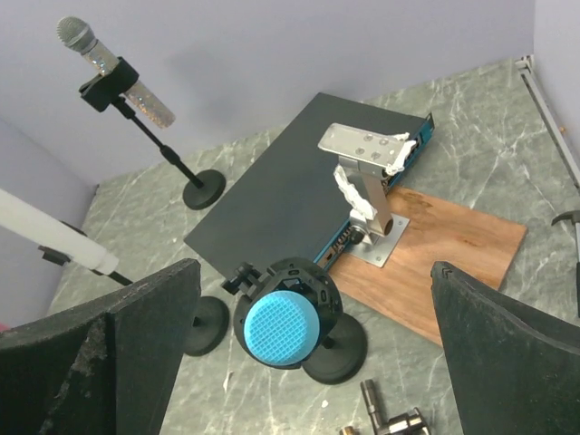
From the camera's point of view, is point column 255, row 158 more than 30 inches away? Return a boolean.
true
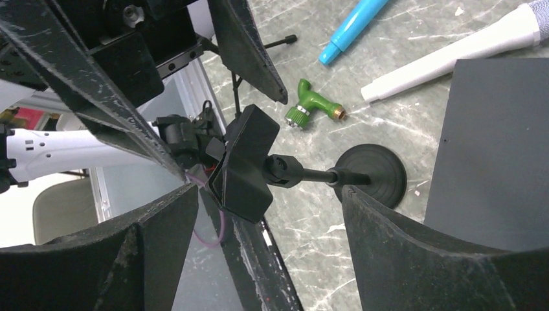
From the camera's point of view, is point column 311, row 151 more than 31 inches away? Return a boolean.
false
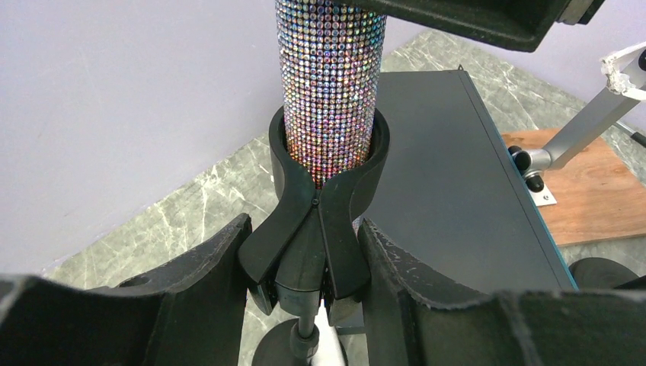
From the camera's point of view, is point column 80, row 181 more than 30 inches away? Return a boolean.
false
